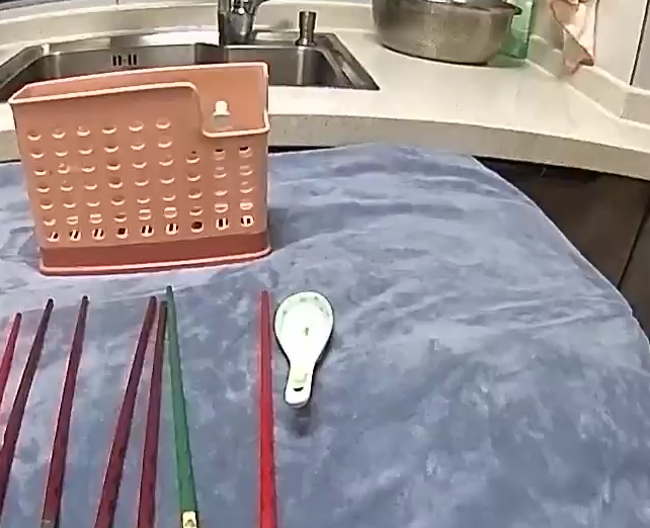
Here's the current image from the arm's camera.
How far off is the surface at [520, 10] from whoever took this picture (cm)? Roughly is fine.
100 centimetres.
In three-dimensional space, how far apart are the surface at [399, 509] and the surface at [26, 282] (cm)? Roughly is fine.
33 centimetres.
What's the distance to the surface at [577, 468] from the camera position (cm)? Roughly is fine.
32 centimetres.
